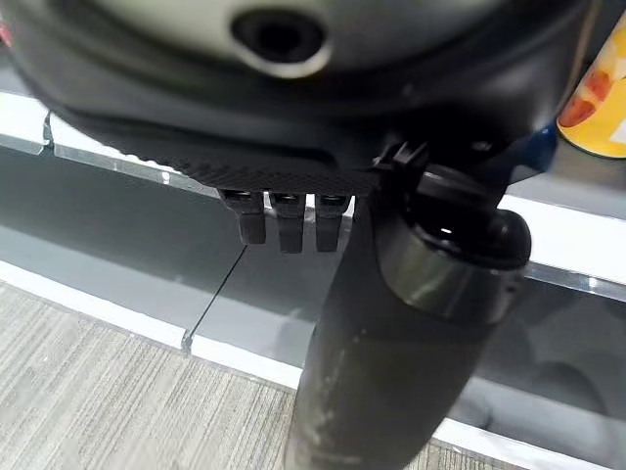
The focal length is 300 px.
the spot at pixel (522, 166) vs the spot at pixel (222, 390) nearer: spot at pixel (522, 166)
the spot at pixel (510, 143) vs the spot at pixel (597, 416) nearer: spot at pixel (510, 143)
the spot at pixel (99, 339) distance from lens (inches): 23
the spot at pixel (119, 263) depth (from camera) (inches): 21
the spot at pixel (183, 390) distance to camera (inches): 20
